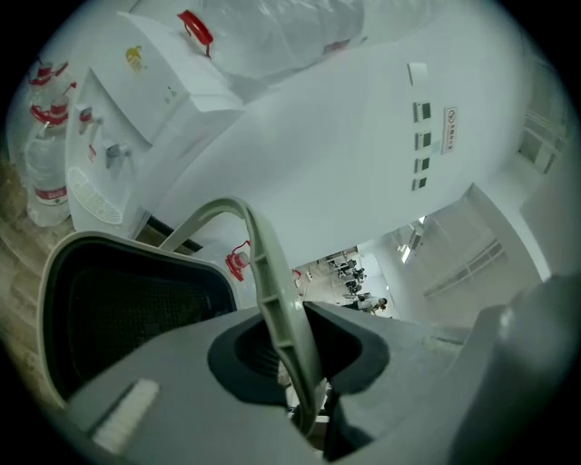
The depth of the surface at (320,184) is 54.8 cm.
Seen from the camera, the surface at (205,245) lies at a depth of 77.8 cm.
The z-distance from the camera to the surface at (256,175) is 49.0 cm.
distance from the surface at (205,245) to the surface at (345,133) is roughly 92.4 cm
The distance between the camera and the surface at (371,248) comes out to 487.5 cm.
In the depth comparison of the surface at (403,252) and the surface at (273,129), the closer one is the surface at (273,129).
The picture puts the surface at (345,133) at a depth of 39.3 cm.
